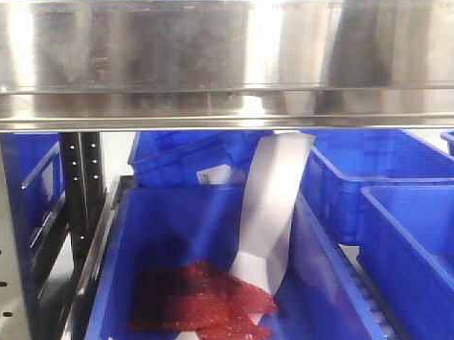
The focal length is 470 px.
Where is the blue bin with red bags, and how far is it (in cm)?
(137, 230), 98.3 cm
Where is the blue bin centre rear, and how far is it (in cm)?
(169, 157), 100.1 cm
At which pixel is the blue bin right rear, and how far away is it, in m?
(338, 163), 1.429 m
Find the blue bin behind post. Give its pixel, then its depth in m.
(37, 187), 1.111 m
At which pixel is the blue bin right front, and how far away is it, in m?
(420, 250), 0.761 m
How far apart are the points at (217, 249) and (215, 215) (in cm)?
7.8
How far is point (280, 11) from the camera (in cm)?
34.1
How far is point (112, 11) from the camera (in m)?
0.341
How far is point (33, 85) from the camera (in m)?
0.352
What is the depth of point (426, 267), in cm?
73.8
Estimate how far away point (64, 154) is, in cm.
128.3
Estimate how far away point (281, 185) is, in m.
0.918
